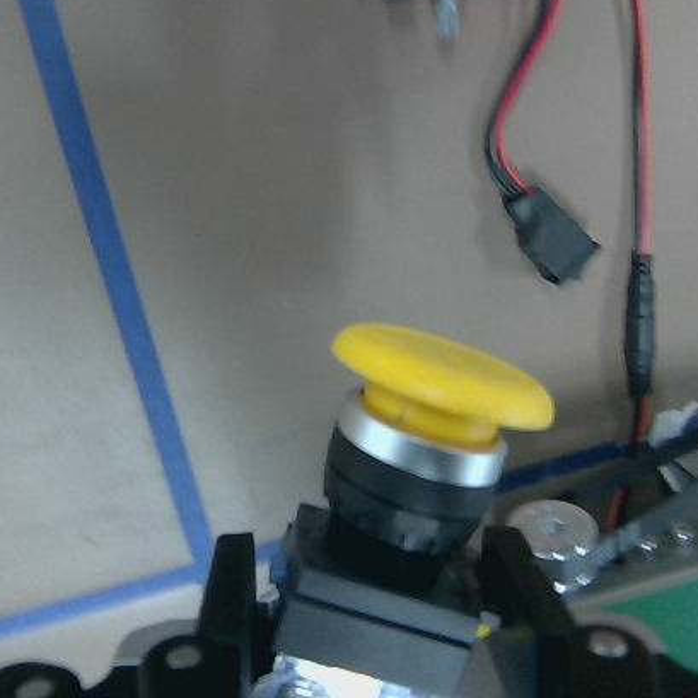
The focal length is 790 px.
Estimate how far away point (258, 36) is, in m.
0.250
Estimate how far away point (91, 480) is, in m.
0.291
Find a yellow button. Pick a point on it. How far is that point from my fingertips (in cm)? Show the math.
Where the fingertips would meet: pixel (366, 575), depth ≈ 16.0 cm
Yellow button: pixel (434, 389), depth ≈ 14.0 cm
Ahead = object depth - fingertip depth = 14.0 - 16.0 = -2.0 cm
Right of the fingertips ≈ 1.0 cm
Down from the fingertips ≈ -4.0 cm
Straight-line distance = sqrt(ahead^2 + right^2 + down^2) = sqrt((-2.0)^2 + 1.0^2 + (-4.0)^2) = 4.6 cm
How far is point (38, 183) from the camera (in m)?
0.252
